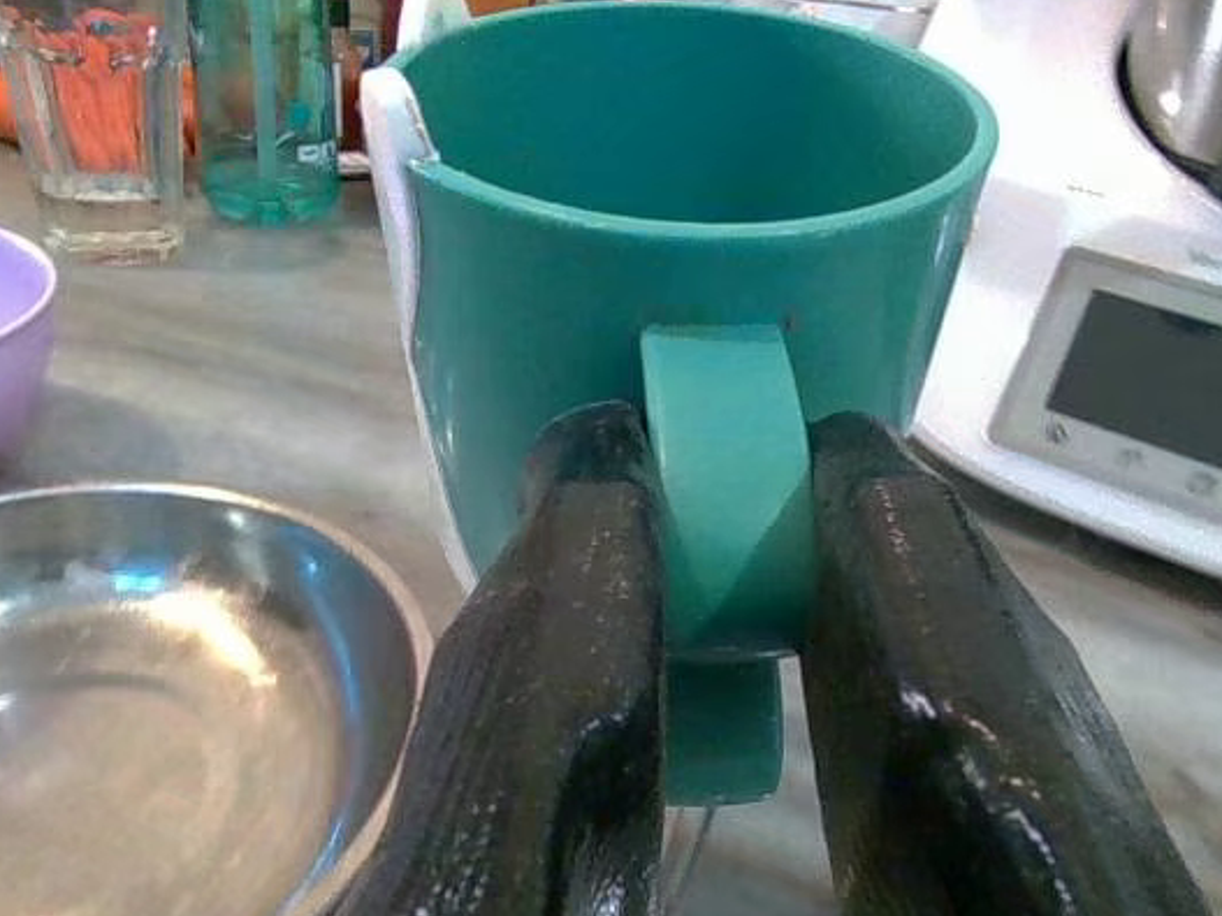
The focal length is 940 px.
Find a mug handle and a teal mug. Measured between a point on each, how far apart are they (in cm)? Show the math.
Mug handle: pixel (726, 423), depth ≈ 8.6 cm
Teal mug: pixel (747, 279), depth ≈ 9.1 cm
Difference in the image plane ≈ 1.4 cm
Depth difference = 9.1 - 8.6 = 0.5 cm
Distance = √(difference in the image plane² + depth difference²) = √(1.4² + 0.5²) = 1.5 cm
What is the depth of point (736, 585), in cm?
7.9
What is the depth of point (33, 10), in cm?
38.6
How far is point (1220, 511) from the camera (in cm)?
29.4
